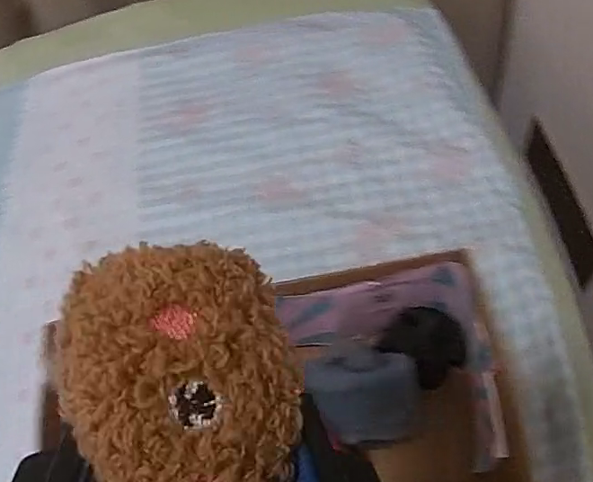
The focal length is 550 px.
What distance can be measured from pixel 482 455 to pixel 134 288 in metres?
0.34

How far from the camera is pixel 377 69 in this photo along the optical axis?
61.4cm

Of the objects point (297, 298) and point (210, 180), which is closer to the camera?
point (297, 298)

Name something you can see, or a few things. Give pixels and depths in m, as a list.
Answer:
- bed (190,140): 0.586 m

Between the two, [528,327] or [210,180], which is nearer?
[528,327]

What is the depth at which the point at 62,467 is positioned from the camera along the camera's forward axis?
3.29 inches

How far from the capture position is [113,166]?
58.0 centimetres

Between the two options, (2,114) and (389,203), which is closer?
(389,203)

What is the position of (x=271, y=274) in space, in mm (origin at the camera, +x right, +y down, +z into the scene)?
(-22, 30, 491)

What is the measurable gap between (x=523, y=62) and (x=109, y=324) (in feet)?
2.78

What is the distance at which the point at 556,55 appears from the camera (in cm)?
67.0

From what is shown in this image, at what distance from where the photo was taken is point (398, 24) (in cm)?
64.6

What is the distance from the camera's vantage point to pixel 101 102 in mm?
637

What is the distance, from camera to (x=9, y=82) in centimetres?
69.7

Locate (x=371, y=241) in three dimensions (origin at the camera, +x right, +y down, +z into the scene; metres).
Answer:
(0.068, 0.000, 0.498)

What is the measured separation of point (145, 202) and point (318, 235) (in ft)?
0.60

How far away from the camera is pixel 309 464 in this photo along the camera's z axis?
0.302 feet

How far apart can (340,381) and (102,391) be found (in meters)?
0.29
